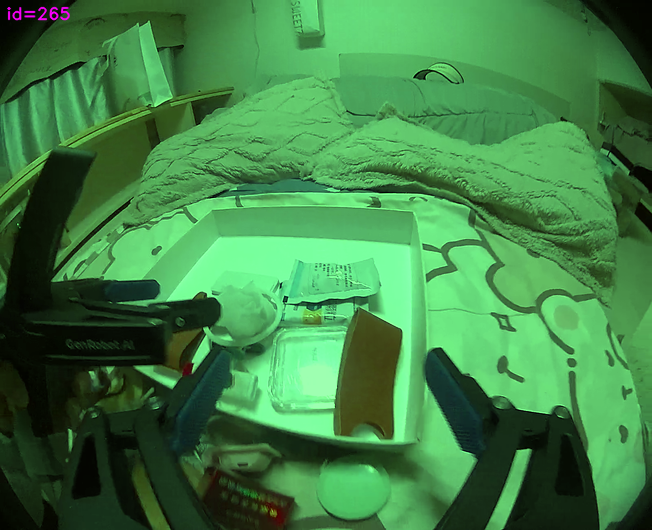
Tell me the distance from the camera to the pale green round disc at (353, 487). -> Around 12.4 cm.
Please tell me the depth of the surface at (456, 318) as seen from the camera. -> Looks like 22.8 cm.
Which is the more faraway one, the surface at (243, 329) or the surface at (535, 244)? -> It would be the surface at (535, 244).
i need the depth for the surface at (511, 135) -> 53.8 cm from the camera.
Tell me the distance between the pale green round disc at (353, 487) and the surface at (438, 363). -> approx 11.1 cm
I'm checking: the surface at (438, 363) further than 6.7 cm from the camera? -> yep
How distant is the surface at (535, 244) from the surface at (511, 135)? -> Roughly 54.1 cm in a straight line.
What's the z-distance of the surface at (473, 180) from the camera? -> The depth is 34.2 cm.
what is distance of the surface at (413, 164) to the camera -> 39.6 cm or so.
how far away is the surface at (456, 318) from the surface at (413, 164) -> My estimate is 29.8 cm.
